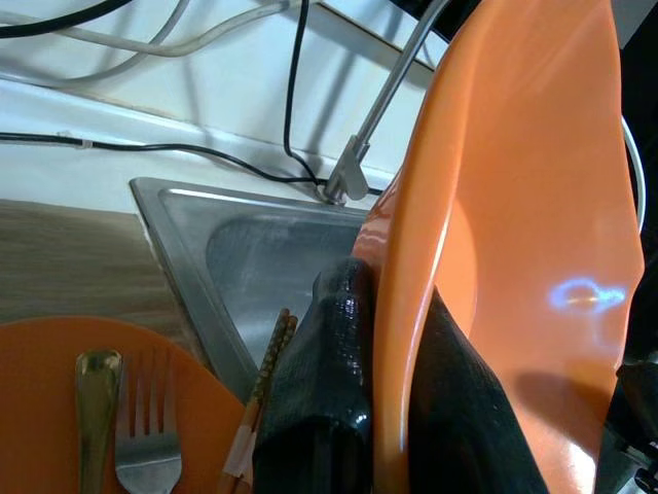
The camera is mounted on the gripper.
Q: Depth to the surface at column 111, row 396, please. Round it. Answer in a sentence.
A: In camera coordinates, the surface at column 111, row 396 has a depth of 7 inches.
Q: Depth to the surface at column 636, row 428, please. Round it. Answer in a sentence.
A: In camera coordinates, the surface at column 636, row 428 has a depth of 7 inches.
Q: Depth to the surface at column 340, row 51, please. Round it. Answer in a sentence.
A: In camera coordinates, the surface at column 340, row 51 has a depth of 19 inches.
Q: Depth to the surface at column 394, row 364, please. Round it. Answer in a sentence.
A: In camera coordinates, the surface at column 394, row 364 has a depth of 2 inches.
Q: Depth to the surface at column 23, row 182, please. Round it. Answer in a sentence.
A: In camera coordinates, the surface at column 23, row 182 has a depth of 12 inches.
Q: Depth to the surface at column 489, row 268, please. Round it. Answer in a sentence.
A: In camera coordinates, the surface at column 489, row 268 has a depth of 8 inches.
